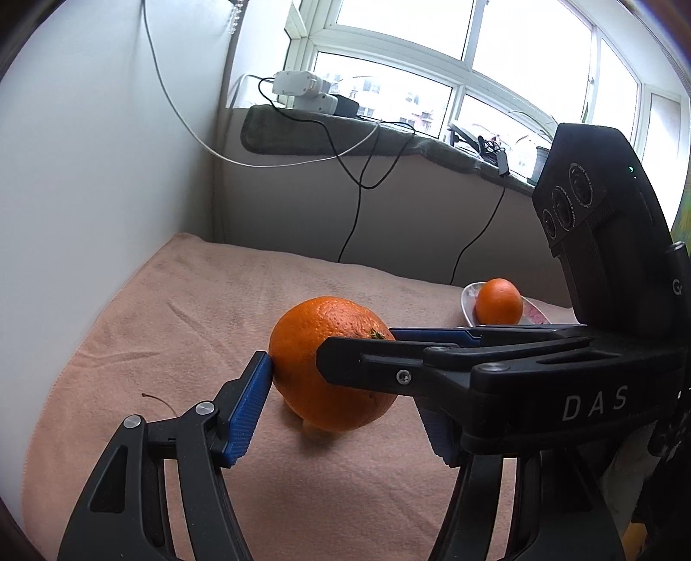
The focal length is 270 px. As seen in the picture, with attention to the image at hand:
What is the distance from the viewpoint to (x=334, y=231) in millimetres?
478

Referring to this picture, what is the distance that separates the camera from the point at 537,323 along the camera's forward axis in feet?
1.035

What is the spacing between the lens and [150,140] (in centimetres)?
21.1

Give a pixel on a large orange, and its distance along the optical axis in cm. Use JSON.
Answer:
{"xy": [301, 360], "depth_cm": 11.1}

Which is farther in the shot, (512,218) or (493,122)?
(493,122)

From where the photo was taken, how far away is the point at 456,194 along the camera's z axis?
1.437ft

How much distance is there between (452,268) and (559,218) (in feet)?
1.452

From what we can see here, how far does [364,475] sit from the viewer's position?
15.2cm

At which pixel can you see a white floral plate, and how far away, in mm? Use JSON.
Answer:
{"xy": [471, 302], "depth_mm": 317}

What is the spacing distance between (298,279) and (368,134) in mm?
270

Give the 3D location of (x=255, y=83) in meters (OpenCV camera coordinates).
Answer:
(-0.169, -0.408, 0.395)

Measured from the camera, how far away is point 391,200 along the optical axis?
44.4 cm

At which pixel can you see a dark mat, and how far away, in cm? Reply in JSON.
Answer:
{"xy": [295, 135], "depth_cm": 38.3}

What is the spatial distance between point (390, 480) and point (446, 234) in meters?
0.443

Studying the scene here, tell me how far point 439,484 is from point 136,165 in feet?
1.355

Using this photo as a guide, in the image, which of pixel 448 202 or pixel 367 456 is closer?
pixel 367 456

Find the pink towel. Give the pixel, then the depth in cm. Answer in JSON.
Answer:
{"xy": [182, 302], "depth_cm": 24.4}

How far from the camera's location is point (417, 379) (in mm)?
74

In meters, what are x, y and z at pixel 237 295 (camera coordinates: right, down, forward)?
(-0.112, 0.009, 0.274)

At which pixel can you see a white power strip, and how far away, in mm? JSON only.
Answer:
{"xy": [302, 89], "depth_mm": 362}

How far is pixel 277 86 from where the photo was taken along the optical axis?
399 millimetres

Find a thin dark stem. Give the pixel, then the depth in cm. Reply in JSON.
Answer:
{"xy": [158, 398], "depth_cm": 15.8}

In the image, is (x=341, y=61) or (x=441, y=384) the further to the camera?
(x=341, y=61)
